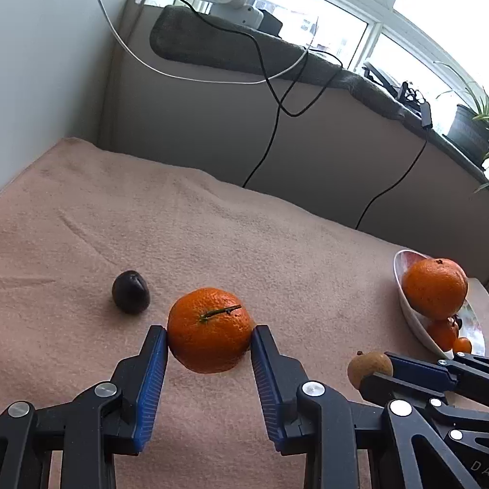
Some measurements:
the dark plum located at (130, 292) physical width (cm): 2.4
Euclidean the tangerine located at (211, 330)–the pink blanket located at (23, 226) (cm): 17.8
nearest to cam (the tangerine located at (211, 330)|the dark plum located at (130, 292)): tangerine
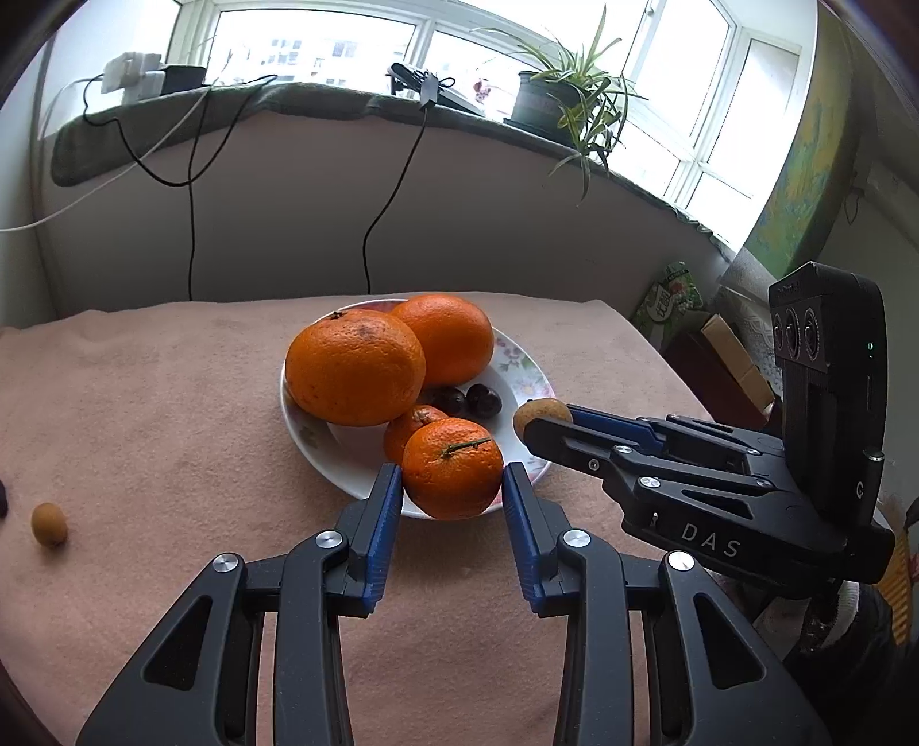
the mandarin located at (454, 466) physical width (cm): 3.4
